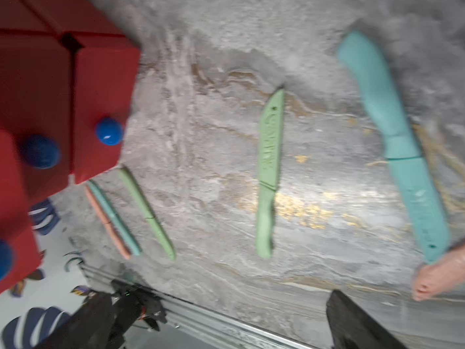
Operator: What lateral and vertical jog brings the TCP onto the line toward the teal plastic knife @ x=359, y=53?
A) right: 90 millimetres, down: 92 millimetres
B) left: 90 millimetres, up: 92 millimetres
C) right: 90 millimetres, up: 92 millimetres
D) left: 90 millimetres, down: 92 millimetres
Robot: C) right: 90 millimetres, up: 92 millimetres
Operator: remaining end effector advance to the teal plastic knife @ x=359, y=53?
A) 202 millimetres
B) 102 millimetres
C) 144 millimetres
D) 283 millimetres
Robot: B) 102 millimetres
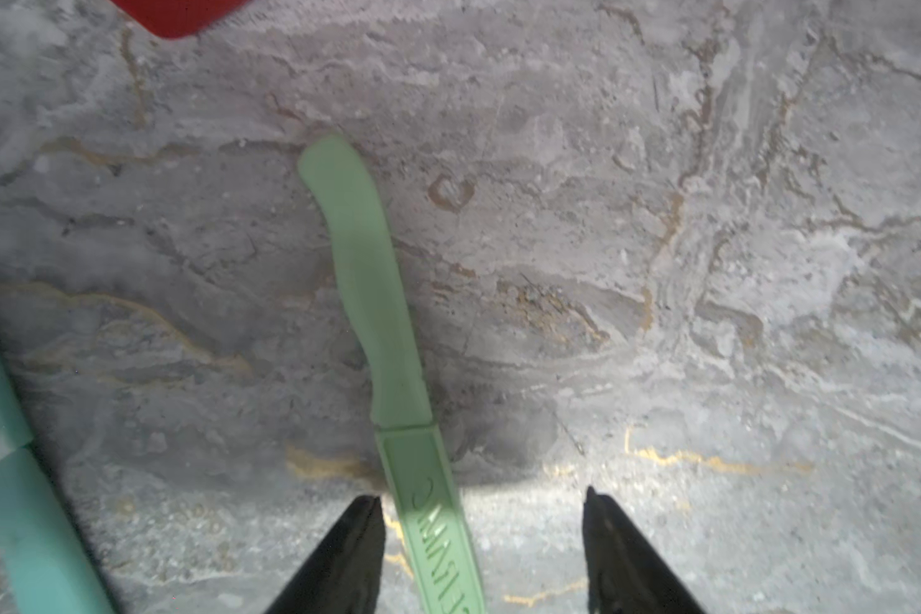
Operator: What lateral and vertical jog brings the TCP onto the line toward the teal fruit knife @ x=334, y=173?
A) left: 47 millimetres, down: 58 millimetres
B) left: 47 millimetres, up: 58 millimetres
C) right: 47 millimetres, up: 58 millimetres
D) right: 47 millimetres, down: 58 millimetres
Robot: B) left: 47 millimetres, up: 58 millimetres
Operator: remaining end effector advance to the teal fruit knife @ x=334, y=173?
A) 200 millimetres
B) 70 millimetres
C) 118 millimetres
Robot: B) 70 millimetres
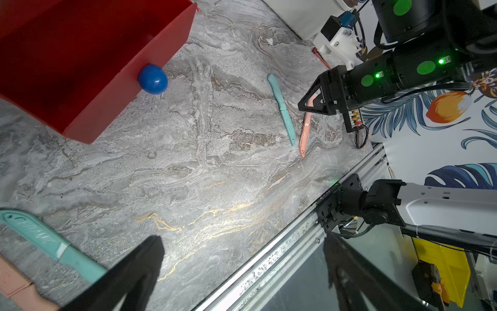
Operator: remaining end effector advance to the teal plastic knife @ x=287, y=121?
A) 504 millimetres
B) 741 millimetres
C) 343 millimetres
Robot: C) 343 millimetres
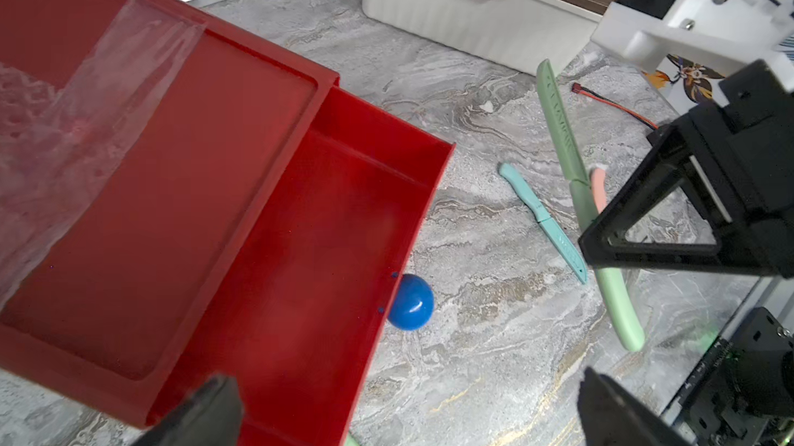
Operator: remaining end effector advance to the teal plastic knife @ x=508, y=172?
A) 378 millimetres
B) 619 millimetres
C) 231 millimetres
Robot: A) 378 millimetres
